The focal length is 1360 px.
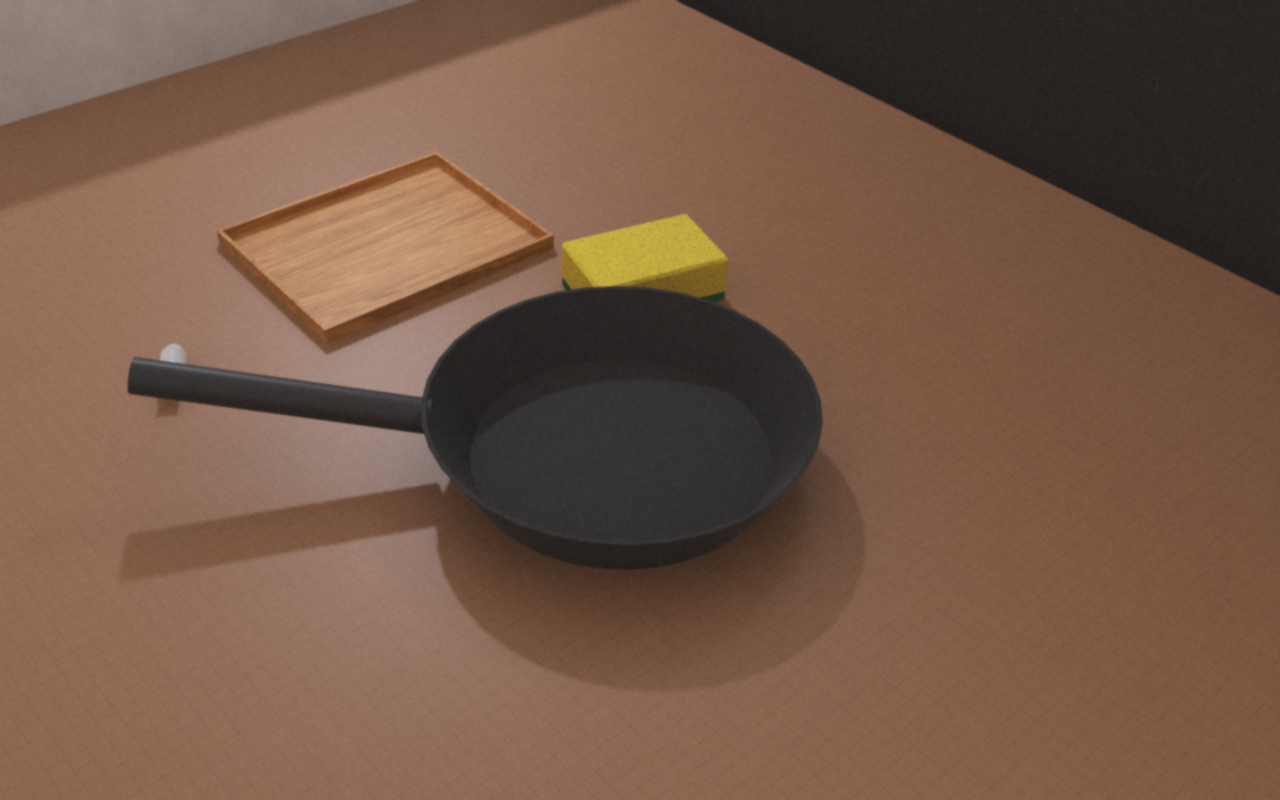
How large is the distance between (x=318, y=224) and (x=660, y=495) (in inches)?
15.20

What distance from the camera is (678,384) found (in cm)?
89.6

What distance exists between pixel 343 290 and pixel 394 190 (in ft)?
0.454

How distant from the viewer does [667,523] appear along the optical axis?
0.796 meters

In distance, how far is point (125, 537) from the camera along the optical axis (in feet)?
2.557

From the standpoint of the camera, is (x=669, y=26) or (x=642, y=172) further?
(x=669, y=26)

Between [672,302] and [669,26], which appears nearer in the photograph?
[672,302]

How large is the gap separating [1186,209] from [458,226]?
569 millimetres

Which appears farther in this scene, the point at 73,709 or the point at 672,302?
the point at 672,302

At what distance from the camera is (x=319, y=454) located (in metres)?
0.839

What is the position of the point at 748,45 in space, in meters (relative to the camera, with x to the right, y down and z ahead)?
(0.104, -0.339, 1.303)

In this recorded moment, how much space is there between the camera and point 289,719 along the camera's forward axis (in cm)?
68.6

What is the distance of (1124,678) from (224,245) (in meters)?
0.683

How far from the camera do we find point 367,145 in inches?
44.59

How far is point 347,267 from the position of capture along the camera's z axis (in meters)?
0.990

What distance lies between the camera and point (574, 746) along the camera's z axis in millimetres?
679

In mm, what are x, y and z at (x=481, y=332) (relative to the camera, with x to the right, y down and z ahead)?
(-101, -43, 872)

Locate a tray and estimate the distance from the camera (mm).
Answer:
(383, 244), 1014 mm
